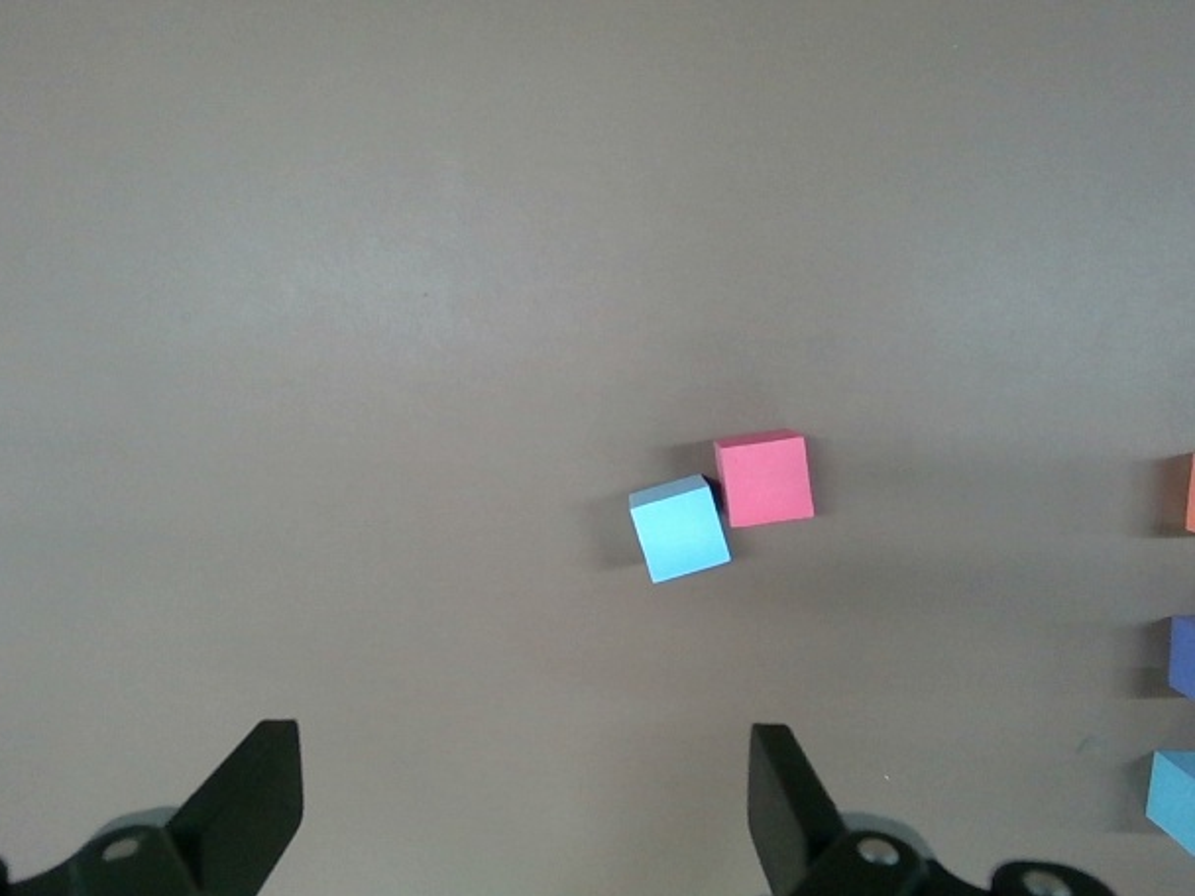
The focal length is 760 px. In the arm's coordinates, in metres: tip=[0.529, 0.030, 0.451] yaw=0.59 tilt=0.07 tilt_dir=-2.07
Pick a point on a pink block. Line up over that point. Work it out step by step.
Pink block: pixel (765, 472)
Where the gripper would land: (594, 489)
Error right in the image ≈ 0.125 m
Error up in the image ≈ 0.018 m
Image right, in the arm's axes = (cos(yaw), sin(yaw)) = (cos(0.59), sin(0.59)) = (0.831, 0.556)
Image up, in the arm's axes = (-sin(yaw), cos(yaw)) = (-0.556, 0.831)
Move = error right * image right + error up * image up = 0.125 * (0.831, 0.556) + 0.018 * (-0.556, 0.831) = (0.094, 0.084) m
New position = tip + move = (0.529, 0.030) + (0.094, 0.084) = (0.623, 0.114) m
Distance to move = sqrt(0.094^2 + 0.084^2) = 0.126 m
Lined up before the move (within 0.02 m)? 0.126 >= 0.02, so no
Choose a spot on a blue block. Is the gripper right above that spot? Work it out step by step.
Blue block: pixel (677, 521)
Where the gripper would land: (594, 489)
Error right in the image ≈ 0.062 m
Error up in the image ≈ -0.017 m
Image right, in the arm's axes = (cos(yaw), sin(yaw)) = (cos(0.59), sin(0.59)) = (0.831, 0.556)
Image up, in the arm's axes = (-sin(yaw), cos(yaw)) = (-0.556, 0.831)
Move = error right * image right + error up * image up = 0.062 * (0.831, 0.556) + (-0.017) * (-0.556, 0.831) = (0.061, 0.020) m
New position = tip + move = (0.529, 0.030) + (0.061, 0.020) = (0.590, 0.050) m
Distance to move = sqrt(0.061^2 + 0.020^2) = 0.064 m
Lined up (within 0.02 m)? 0.064 >= 0.02, so no
